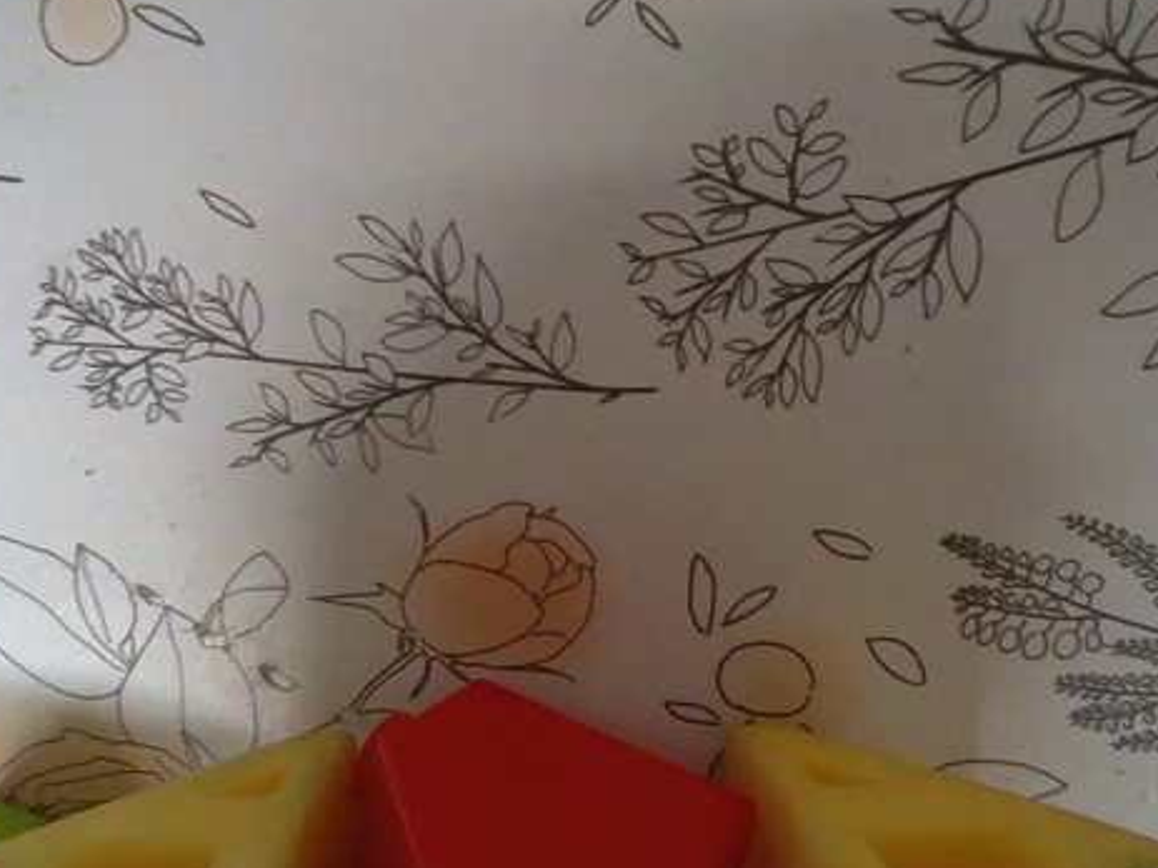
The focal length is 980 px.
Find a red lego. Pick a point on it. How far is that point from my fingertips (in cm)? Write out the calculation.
Where the fingertips would meet: at (545, 774), depth: about 9.3 cm
Red lego: at (543, 864), depth: about 7.3 cm
Ahead = object depth - fingertip depth = 7.3 - 9.3 = -2.0 cm
Right of the fingertips: about 0.0 cm
Down from the fingertips: about -0.1 cm
Straight-line distance = sqrt(ahead^2 + right^2 + down^2) = sqrt((-2.0)^2 + 0.0^2 + (-0.1)^2) = 2.0 cm
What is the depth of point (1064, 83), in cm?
7.8
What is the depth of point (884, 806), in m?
0.07
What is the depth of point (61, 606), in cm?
10.0
